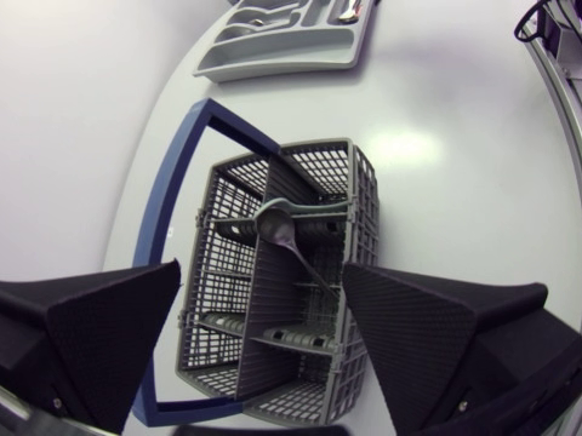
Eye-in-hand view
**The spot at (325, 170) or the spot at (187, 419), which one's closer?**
spot at (187, 419)

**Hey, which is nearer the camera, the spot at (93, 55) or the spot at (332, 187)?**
spot at (332, 187)

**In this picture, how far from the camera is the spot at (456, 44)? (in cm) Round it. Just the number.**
29

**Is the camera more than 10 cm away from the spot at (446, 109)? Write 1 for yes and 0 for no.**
1

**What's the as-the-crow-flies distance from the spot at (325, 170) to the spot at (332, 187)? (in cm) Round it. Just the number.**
4

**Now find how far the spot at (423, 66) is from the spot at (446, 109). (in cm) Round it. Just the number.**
8

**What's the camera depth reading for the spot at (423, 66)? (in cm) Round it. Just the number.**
31

